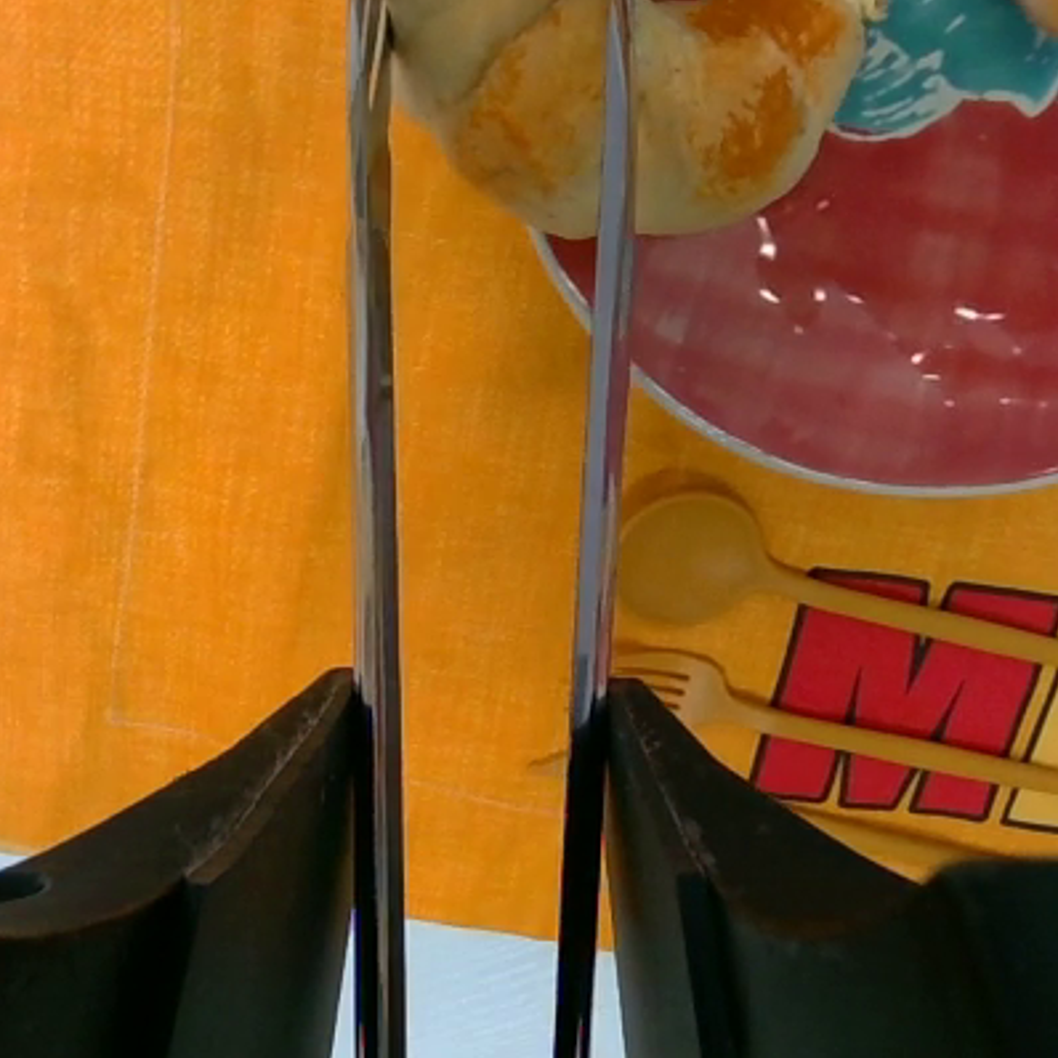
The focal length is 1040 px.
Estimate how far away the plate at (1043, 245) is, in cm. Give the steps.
Actual size ≈ 11.2 cm
Edge pixels: (1010, 1), (1010, 487)
Size in pixels = 487 − 1 = 486 px
Distance from the camera = focal length × actual size / size in pixels = 1040 × 11.2 / 486 = 24.0 cm
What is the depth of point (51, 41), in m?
0.243
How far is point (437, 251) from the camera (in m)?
0.259
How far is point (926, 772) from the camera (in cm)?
30.8
